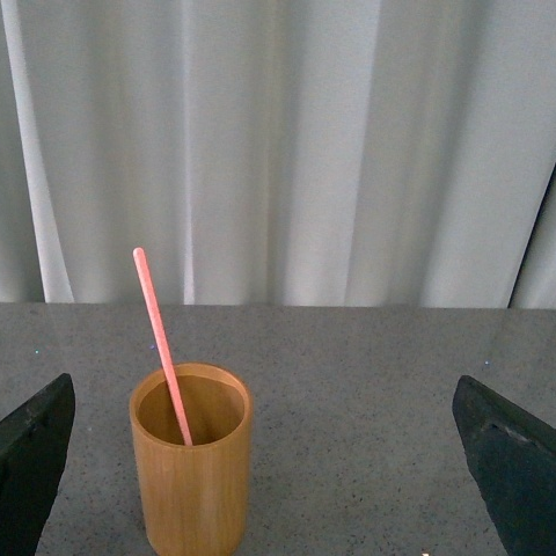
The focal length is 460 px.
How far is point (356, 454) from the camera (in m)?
0.427
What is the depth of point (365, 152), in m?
0.536
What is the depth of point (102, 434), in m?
0.452
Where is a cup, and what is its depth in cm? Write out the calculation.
Location: (191, 485)
Edges: (136, 459), (248, 459)
Apparent size = 248 − 136 = 112 px
Actual size ≈ 7.4 cm
Depth = focal length × actual size ÷ apparent size = 460 × 7.4 ÷ 112 = 30.4 cm
